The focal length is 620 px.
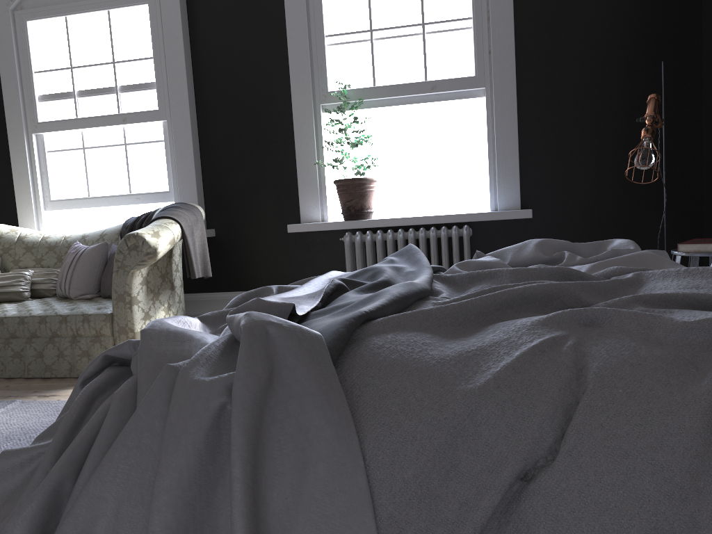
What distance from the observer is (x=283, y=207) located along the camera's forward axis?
5.48m

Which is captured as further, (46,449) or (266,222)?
(266,222)

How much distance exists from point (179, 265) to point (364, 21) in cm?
250

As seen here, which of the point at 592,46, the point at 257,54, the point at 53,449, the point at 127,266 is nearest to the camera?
the point at 53,449

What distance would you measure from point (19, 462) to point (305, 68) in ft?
14.5

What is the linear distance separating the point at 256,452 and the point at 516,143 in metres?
4.28

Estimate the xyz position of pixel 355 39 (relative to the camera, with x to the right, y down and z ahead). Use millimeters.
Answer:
(-3, -1983, 5108)

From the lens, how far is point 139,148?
18.5 ft

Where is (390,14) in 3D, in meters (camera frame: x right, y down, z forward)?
(0.28, -2.16, 5.03)

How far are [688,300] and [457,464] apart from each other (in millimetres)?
790

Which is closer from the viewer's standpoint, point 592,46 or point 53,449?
point 53,449

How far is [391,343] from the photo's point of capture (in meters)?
1.39

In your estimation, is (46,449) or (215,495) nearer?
(215,495)

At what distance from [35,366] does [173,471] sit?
3.58 meters

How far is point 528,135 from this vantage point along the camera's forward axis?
5.02 m

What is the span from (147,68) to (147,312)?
2.51 metres

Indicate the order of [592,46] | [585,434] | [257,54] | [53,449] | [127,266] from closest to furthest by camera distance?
[585,434] < [53,449] < [127,266] < [592,46] < [257,54]

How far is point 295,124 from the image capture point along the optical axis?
17.2 ft

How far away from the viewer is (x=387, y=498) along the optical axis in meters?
1.12

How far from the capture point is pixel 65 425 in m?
1.32

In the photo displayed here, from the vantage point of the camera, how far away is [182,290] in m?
4.75

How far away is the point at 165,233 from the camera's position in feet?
13.4

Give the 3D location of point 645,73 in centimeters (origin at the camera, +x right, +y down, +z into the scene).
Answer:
(225, -160, 480)
